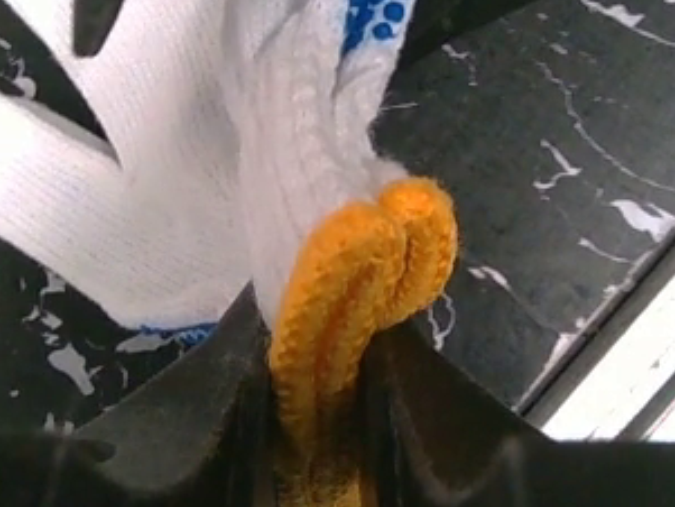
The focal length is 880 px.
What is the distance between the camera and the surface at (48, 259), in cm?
20.2 cm
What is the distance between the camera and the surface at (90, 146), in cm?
19.7 cm
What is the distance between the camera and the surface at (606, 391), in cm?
20.4 cm
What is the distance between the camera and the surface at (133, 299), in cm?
20.6 cm
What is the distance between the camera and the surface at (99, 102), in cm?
18.9 cm
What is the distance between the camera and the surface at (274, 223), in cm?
11.6 cm
